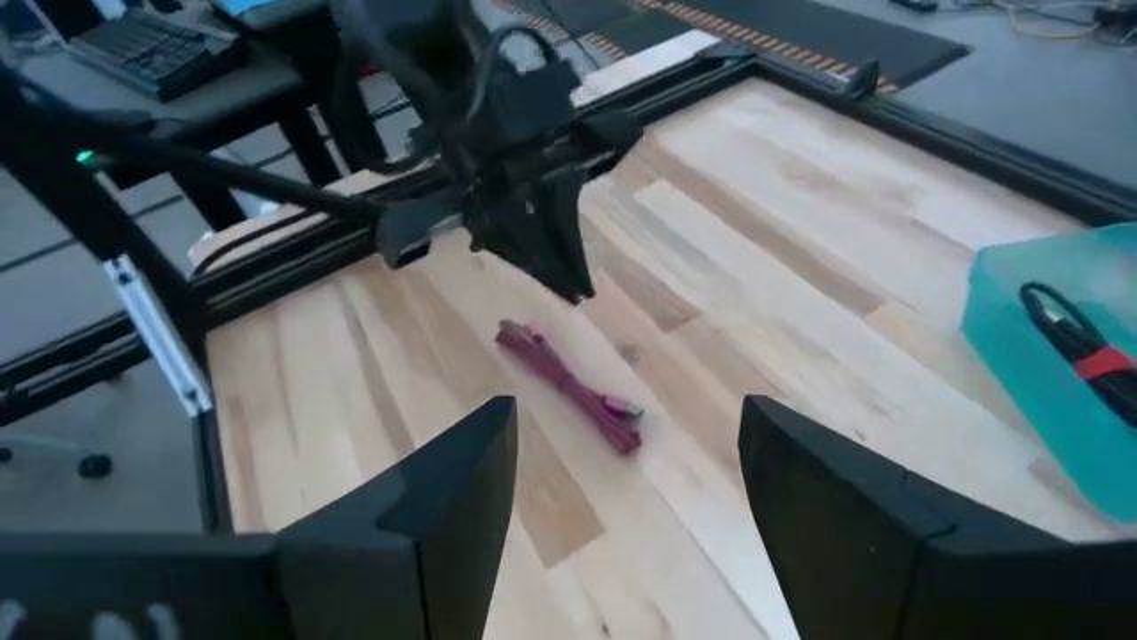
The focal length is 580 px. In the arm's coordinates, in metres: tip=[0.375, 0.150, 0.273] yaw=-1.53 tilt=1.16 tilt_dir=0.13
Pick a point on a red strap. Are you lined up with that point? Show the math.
Red strap: at (1107, 361)
Where the gripper would land if it went straight down: below the image
Offset right in the image ≈ 0.292 m
Offset up in the image ≈ 0.184 m
Image right, in the arm's axes = (cos(yaw), sin(yaw)) = (cos(-1.53), sin(-1.53)) = (0.041, -0.999)
Image up, in the arm's axes = (-sin(yaw), cos(yaw)) = (0.999, 0.041)
Move = offset right × image right + offset up × image up = 0.292 × (0.041, -0.999) + 0.184 × (0.999, 0.041) = (0.196, -0.284) m
Goal = tip + move = (0.375, 0.150) + (0.196, -0.284) = (0.571, -0.134) m
Length of the move = √(0.196² + (-0.284)²) = 0.345 m
Lined up (within 0.02 m)? 0.345 ≥ 0.02, so no
